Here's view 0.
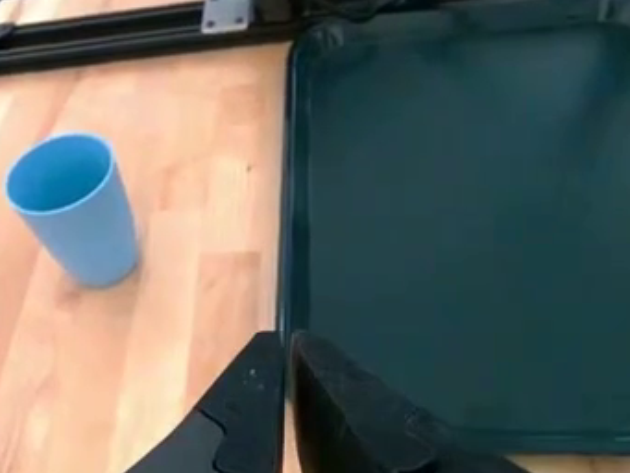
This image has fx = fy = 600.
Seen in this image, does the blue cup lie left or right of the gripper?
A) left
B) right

A) left

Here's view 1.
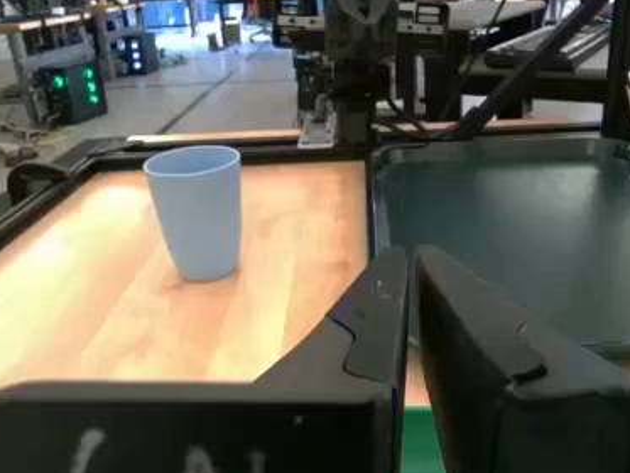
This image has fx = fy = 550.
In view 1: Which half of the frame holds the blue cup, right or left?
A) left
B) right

A) left

